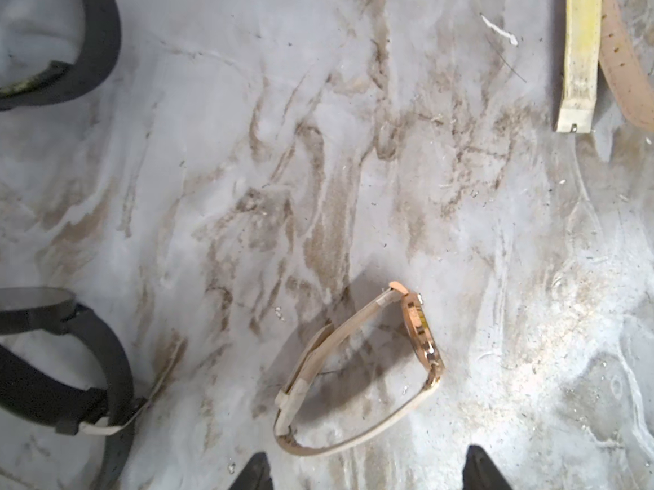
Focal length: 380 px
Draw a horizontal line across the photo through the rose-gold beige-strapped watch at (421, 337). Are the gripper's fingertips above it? No.
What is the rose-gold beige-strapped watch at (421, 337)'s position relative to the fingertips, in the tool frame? Right by 22 mm, then up by 3 mm, then forward by 46 mm.
